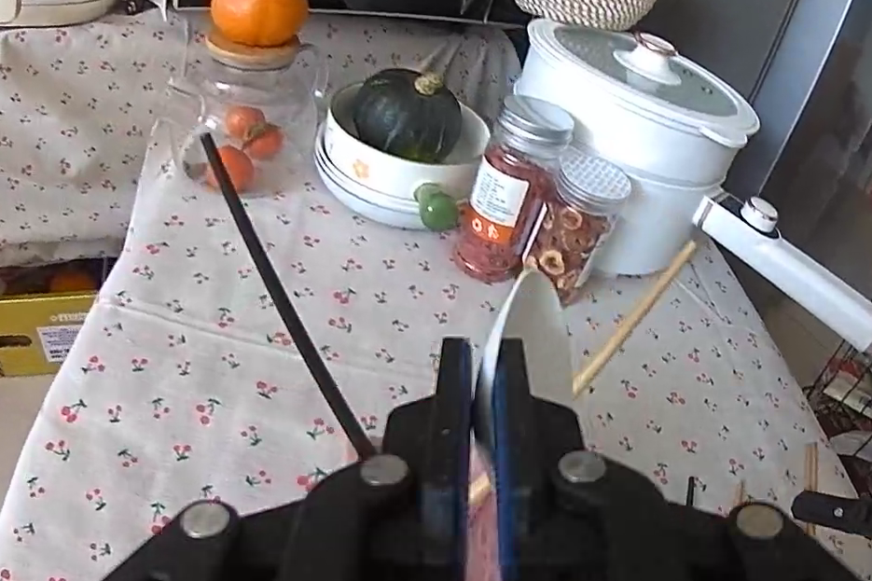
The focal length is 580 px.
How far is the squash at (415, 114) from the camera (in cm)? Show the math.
Actual size ≈ 9.9 cm
Endpoints: (354, 96), (462, 129)
Size in pixels = √((462 − 354)² + (129 − 96)²) = 113 px
Depth = focal length × actual size / size in pixels = 580 × 9.9 / 113 = 50.8 cm
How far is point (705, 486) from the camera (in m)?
0.35
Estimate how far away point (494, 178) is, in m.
0.43
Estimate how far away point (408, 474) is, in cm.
7.8
